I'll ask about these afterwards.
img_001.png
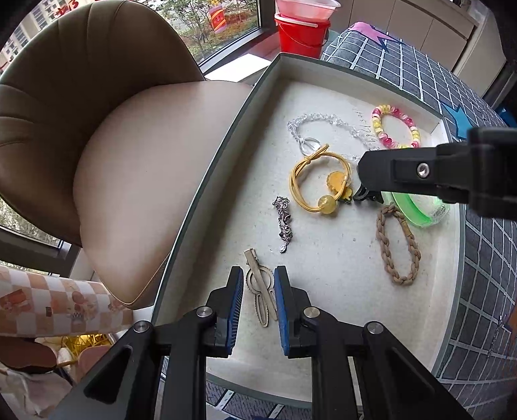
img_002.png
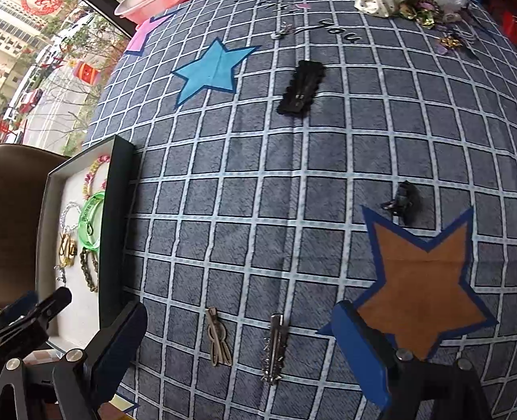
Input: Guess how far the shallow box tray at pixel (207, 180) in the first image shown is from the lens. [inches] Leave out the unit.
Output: 5.2
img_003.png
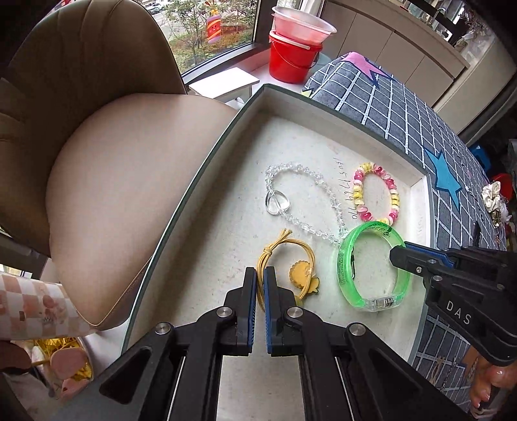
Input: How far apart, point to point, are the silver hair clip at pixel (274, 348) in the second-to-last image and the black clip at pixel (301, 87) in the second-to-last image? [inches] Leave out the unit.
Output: 9.5
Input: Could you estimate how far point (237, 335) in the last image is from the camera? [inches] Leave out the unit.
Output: 2.7
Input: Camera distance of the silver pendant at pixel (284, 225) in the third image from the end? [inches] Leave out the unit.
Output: 5.8
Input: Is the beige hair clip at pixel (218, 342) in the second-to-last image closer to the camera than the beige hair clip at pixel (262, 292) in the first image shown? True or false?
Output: false
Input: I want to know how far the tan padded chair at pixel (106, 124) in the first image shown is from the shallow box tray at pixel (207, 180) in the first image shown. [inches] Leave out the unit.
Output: 19.0
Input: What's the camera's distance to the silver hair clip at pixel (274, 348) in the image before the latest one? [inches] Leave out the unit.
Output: 6.8
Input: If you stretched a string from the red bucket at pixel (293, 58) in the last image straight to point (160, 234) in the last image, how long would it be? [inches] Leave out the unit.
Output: 47.0
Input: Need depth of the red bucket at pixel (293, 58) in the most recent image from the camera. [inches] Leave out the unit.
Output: 34.1
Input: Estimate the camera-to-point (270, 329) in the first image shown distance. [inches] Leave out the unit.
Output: 5.0
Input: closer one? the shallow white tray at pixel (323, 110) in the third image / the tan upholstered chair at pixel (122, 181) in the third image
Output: shallow white tray
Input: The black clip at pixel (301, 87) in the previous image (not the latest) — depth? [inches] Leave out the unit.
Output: 8.9
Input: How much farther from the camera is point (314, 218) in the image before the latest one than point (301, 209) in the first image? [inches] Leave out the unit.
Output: 1.6
